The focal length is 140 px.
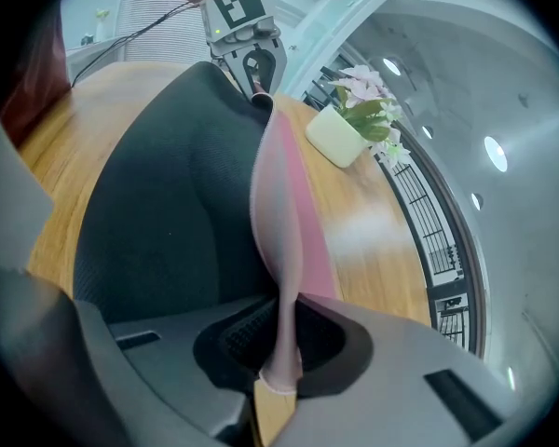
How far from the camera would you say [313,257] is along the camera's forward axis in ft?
0.489

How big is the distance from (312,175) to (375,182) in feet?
1.010

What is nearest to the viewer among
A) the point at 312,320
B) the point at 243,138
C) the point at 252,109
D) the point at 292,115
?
the point at 312,320

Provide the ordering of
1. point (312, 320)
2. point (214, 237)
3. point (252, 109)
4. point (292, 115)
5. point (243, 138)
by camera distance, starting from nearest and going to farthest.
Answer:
point (312, 320) → point (214, 237) → point (243, 138) → point (252, 109) → point (292, 115)

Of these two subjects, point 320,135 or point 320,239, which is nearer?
point 320,239

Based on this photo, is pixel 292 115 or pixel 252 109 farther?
pixel 292 115

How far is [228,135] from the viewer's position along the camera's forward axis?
0.148m

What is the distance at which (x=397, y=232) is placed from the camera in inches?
12.68

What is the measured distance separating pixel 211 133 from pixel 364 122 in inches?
9.65

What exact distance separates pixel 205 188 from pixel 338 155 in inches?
9.75

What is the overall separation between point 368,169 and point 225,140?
1.476 ft

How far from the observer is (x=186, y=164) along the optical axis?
0.401ft

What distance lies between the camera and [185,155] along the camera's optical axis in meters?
0.125

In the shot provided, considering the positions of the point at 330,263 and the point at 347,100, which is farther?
the point at 347,100

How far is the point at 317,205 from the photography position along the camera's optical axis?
18.8 centimetres

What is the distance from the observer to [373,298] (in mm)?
174

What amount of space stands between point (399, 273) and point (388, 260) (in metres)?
0.059

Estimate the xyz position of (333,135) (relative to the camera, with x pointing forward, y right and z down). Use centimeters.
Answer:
(22.7, 9.9, -16.6)

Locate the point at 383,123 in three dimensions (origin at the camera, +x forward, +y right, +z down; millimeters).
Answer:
(162, 163, -161)

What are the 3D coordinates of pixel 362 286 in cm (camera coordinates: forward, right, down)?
(17.2, 11.8, 9.1)

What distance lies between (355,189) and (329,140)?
11.7 centimetres

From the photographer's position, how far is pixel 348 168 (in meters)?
0.306

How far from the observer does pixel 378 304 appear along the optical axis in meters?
0.175
